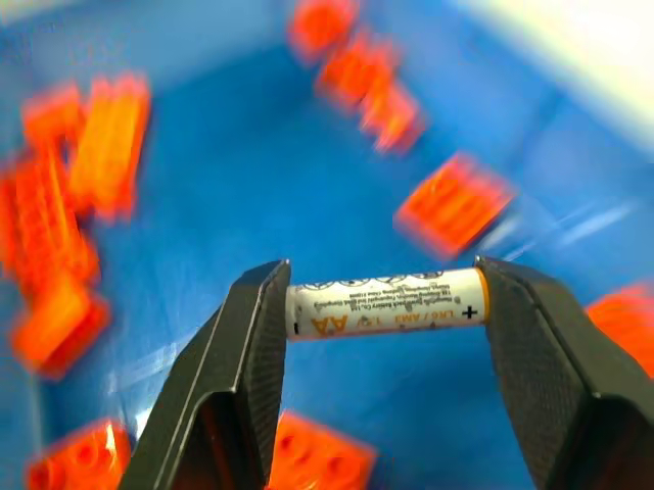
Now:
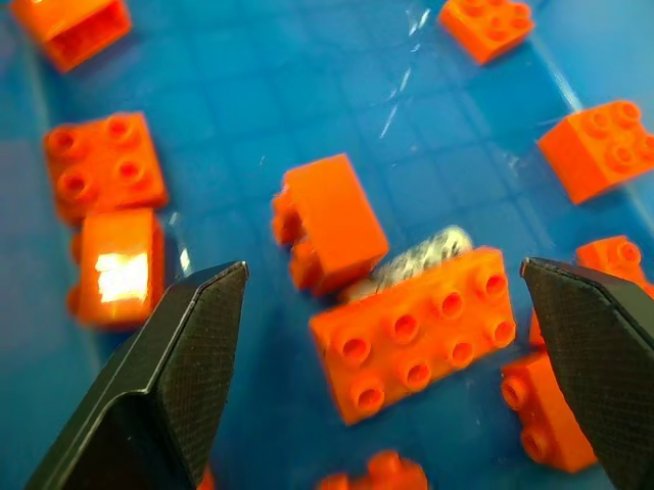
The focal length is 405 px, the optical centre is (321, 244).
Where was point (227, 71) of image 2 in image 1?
hidden
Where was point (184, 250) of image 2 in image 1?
out of view
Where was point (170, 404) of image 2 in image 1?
on the gripper
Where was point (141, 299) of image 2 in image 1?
out of view
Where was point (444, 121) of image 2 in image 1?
hidden
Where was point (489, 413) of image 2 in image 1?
out of view
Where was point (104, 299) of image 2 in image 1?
out of view
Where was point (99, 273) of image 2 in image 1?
out of view
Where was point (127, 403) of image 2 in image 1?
on the gripper
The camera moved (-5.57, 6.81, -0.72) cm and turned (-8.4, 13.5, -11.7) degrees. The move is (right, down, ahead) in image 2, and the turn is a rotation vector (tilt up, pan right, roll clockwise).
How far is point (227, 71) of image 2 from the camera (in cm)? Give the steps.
In image 1: hidden, so can't triangulate
Depth ≈ 15.6 cm
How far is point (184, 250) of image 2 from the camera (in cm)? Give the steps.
In image 1: out of view, so can't triangulate
Depth ≈ 12.7 cm
